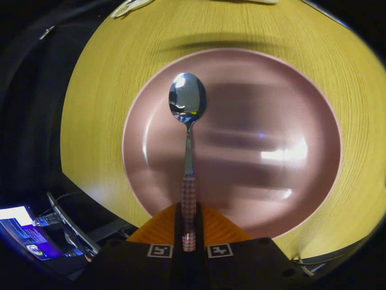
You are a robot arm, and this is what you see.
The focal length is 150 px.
### Would you say the steel spoon near [187, 114] is behind the pink plate near [269, 114], depth-wise, from the camera's view? Write 1 for yes and 0 for no.
1

### What distance is there between the round yellow wooden table near [113, 68] and the steel spoon near [187, 114] in mm?
I'd say 178 mm.

### Is point [263, 108] set back farther from the camera than the round yellow wooden table near [113, 68]? Write 1 for yes and 0 for no.
0

### Figure out whether point [157, 100] or point [134, 41] is nearer the camera.
It's point [157, 100].

### Pick the farther one: point [142, 67] or point [228, 85].
Point [142, 67] is farther.

### Estimate how far the pink plate near [269, 114] lies from point [134, 41] in the physical scene. (Unit: mm)
Straight line: 244 mm.

### Please give distance of point [176, 36] from point [228, 85]. (Unit: mm)
My estimate is 118 mm.

